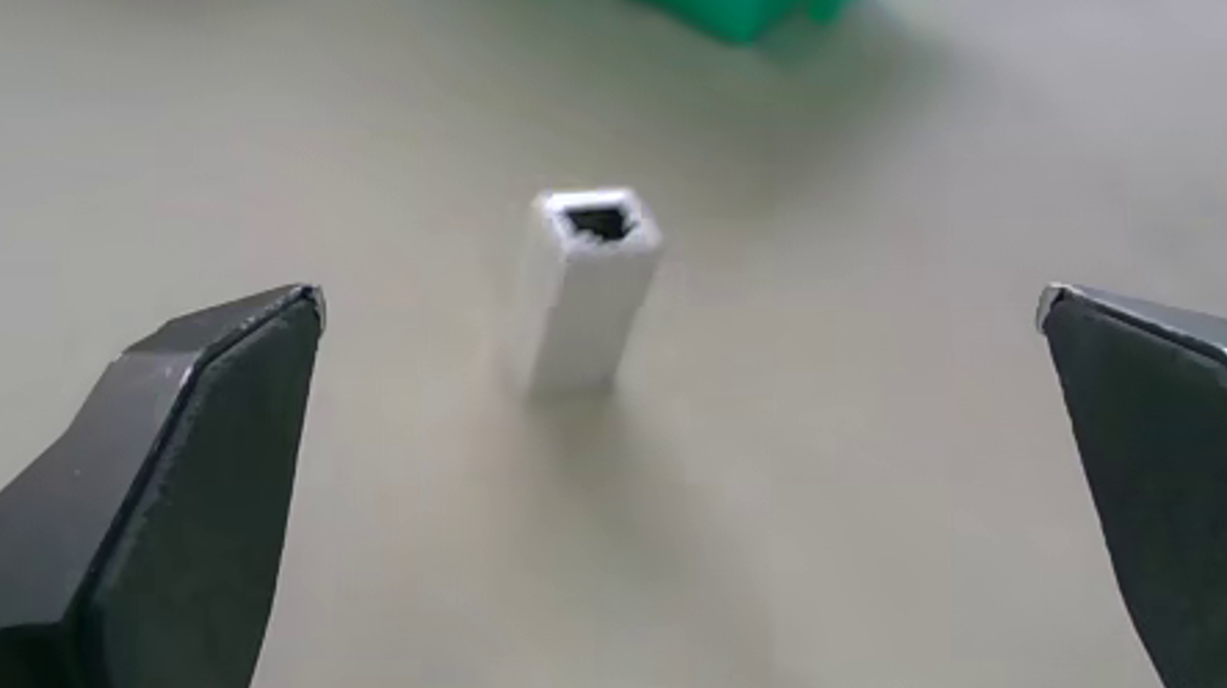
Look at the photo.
Set the gripper width for the coupler: how wide is it? Tell me briefly. Answer: Something like 0.023 m.
Can you tell how far the coupler is from the camera? Tell me briefly. Answer: Approximately 0.190 m.
